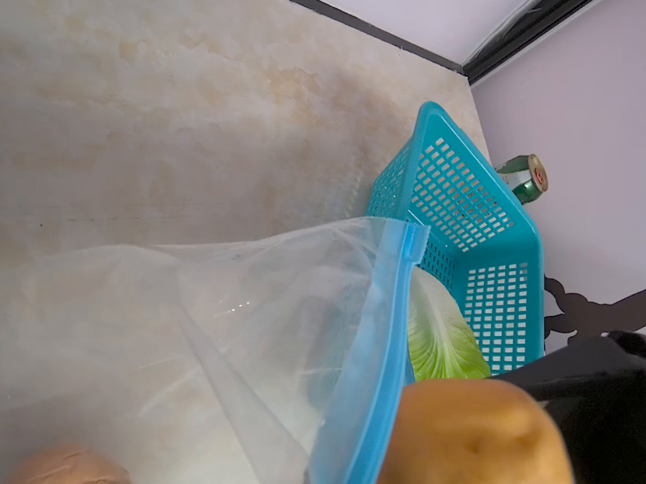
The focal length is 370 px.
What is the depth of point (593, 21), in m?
0.624
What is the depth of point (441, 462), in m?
0.101
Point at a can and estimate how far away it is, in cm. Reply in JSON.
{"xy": [522, 171], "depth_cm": 51.6}
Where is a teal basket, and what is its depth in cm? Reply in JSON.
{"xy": [440, 188], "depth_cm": 47.3}
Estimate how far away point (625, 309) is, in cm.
63.3
